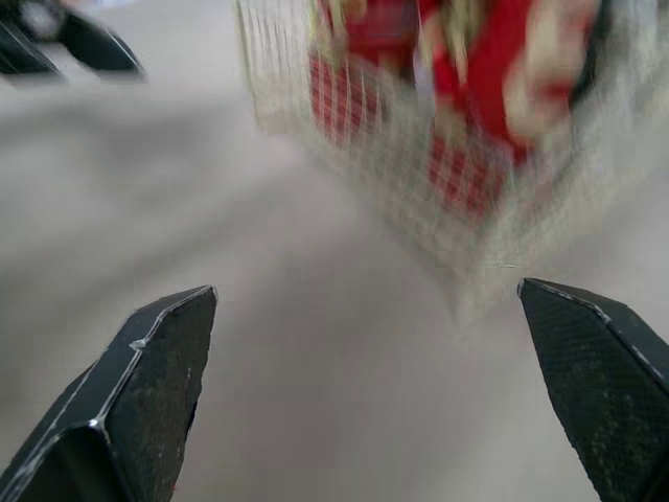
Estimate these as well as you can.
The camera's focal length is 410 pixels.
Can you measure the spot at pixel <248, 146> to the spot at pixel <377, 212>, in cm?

I get 12.6 centimeters.

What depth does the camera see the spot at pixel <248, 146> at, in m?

I'd say 0.332 meters.

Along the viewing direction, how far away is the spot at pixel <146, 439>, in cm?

I'd estimate 6.4 centimeters.

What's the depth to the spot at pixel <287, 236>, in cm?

Around 27.0 centimeters.

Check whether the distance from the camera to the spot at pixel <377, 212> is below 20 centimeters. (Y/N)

N

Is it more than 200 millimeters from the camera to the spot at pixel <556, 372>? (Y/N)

N

